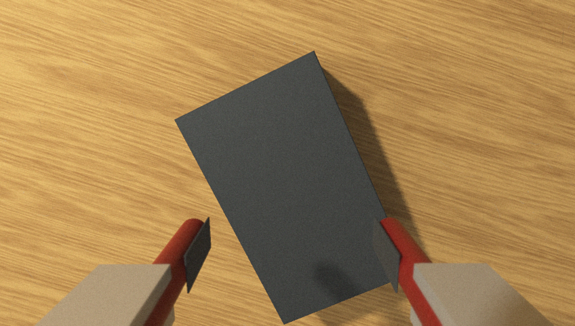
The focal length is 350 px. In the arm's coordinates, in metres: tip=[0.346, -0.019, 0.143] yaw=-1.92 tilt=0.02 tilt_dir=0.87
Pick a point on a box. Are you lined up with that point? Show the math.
Box: at (291, 187)
Going straight down, the gripper lands at: (294, 182)
Gap right in the image ≈ -0.002 m
Gap up in the image ≈ -0.004 m
Image right, in the arm's axes = (cos(yaw), sin(yaw)) = (cos(-1.92), sin(-1.92)) = (-0.342, -0.940)
Image up, in the arm's axes = (-sin(yaw), cos(yaw)) = (0.940, -0.342)
Move = gap right × image right + gap up × image up = -0.002 × (-0.342, -0.940) + (-0.004) × (0.940, -0.342) = (-0.003, 0.003) m
New position = tip + move = (0.346, -0.019) + (-0.003, 0.003) = (0.343, -0.016) m
Length of the move = √((-0.003)² + 0.003²) = 0.004 m
Lined up (within 0.02 m)? 0.004 < 0.02, so yes
